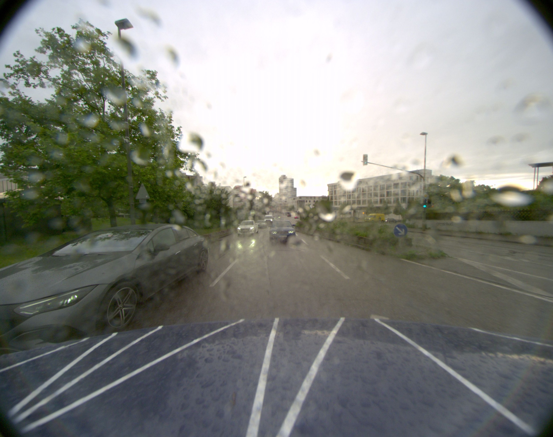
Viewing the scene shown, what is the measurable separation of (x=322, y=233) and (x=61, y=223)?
27930 mm

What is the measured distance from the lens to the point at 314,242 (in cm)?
1287

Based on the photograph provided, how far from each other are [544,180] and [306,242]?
176ft

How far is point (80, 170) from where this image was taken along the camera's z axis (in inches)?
429

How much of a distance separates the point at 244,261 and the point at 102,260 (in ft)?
15.8

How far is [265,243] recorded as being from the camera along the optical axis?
513 inches

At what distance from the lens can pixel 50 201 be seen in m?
11.3

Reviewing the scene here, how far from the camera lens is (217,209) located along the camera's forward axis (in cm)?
2398

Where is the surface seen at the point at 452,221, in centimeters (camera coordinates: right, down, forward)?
(1561, 9, 1734)

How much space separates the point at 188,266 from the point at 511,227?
19305 mm

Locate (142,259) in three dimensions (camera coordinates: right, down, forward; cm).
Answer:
(-240, 70, 346)

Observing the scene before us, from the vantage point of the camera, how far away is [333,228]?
45.0ft

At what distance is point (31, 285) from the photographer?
8.00ft

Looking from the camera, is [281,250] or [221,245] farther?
[221,245]

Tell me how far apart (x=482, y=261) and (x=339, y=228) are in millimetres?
7389

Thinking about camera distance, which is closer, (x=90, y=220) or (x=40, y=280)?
(x=40, y=280)

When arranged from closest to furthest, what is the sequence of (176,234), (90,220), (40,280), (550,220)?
(40,280)
(176,234)
(550,220)
(90,220)

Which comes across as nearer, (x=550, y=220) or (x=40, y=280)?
(x=40, y=280)

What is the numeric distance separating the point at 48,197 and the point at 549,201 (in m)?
29.3

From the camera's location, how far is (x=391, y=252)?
7823 mm

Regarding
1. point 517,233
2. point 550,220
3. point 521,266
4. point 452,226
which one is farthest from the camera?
point 452,226

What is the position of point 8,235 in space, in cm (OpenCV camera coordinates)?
(-2267, 124, 1634)

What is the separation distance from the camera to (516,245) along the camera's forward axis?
10.3 meters
